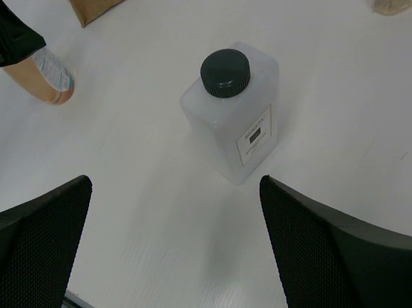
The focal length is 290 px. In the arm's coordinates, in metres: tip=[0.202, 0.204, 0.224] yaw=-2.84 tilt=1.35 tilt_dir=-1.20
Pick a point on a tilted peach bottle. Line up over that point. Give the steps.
Tilted peach bottle: at (40, 77)
Where the gripper would land: (234, 239)
Error right in the picture ≈ -0.259 m
Error up in the picture ≈ 0.240 m
Picture right, in the arm's axes = (cos(yaw), sin(yaw)) = (cos(-2.84), sin(-2.84)) = (-0.955, -0.297)
Picture up, in the arm's axes = (-sin(yaw), cos(yaw)) = (0.297, -0.955)
Move = error right × picture right + error up × picture up = -0.259 × (-0.955, -0.297) + 0.240 × (0.297, -0.955) = (0.319, -0.152) m
New position = tip + move = (0.202, 0.204) + (0.319, -0.152) = (0.521, 0.052) m
Distance to move = √(0.319² + (-0.152)²) = 0.353 m
Lined up before the move (within 0.02 m)? 0.353 ≥ 0.02, so no
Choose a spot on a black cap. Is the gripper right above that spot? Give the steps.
Black cap: at (225, 73)
Where the gripper would land: (234, 239)
Error right in the picture ≈ 0.028 m, after correcting for the viewing angle (in raw pixels, the point is left of the landing spot)
Error up in the picture ≈ 0.086 m
Picture right, in the arm's axes = (cos(yaw), sin(yaw)) = (cos(-2.84), sin(-2.84)) = (-0.955, -0.297)
Picture up, in the arm's axes = (-sin(yaw), cos(yaw)) = (0.297, -0.955)
Move = error right × picture right + error up × picture up = 0.028 × (-0.955, -0.297) + 0.086 × (0.297, -0.955) = (-0.001, -0.090) m
New position = tip + move = (0.202, 0.204) + (-0.001, -0.090) = (0.201, 0.114) m
Distance to move = √((-0.001)² + (-0.090)²) = 0.090 m
Lined up (within 0.02 m)? 0.090 ≥ 0.02, so no
